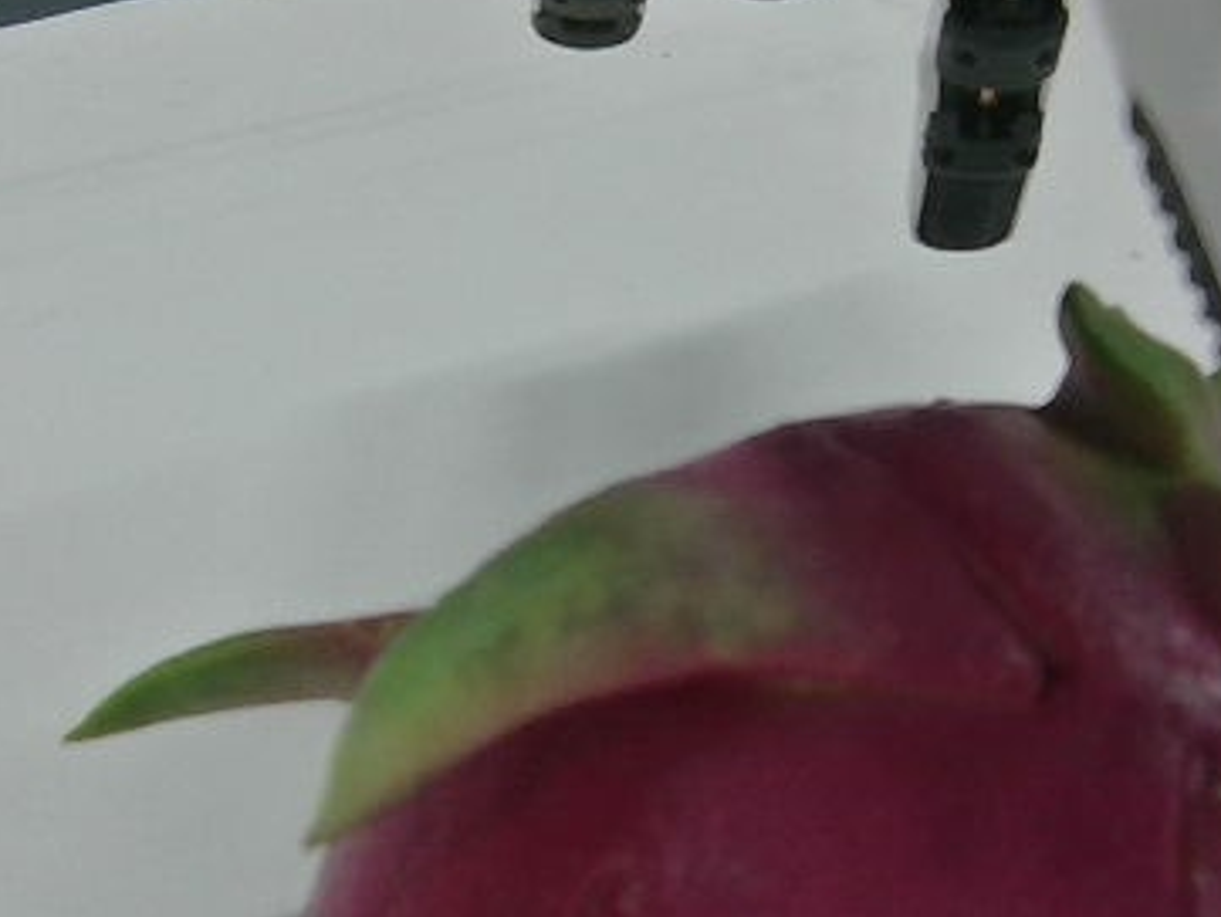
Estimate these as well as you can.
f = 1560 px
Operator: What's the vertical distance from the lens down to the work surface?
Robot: around 8 inches
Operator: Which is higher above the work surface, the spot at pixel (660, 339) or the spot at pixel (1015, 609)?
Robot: the spot at pixel (1015, 609)
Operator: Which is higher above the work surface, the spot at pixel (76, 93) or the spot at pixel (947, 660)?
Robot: the spot at pixel (947, 660)
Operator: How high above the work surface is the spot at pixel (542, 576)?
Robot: around 5 inches
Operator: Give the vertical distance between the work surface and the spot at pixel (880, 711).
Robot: around 5 inches
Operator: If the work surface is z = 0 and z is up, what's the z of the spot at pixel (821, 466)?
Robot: around 5 inches
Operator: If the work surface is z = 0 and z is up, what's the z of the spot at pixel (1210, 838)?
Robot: around 4 inches
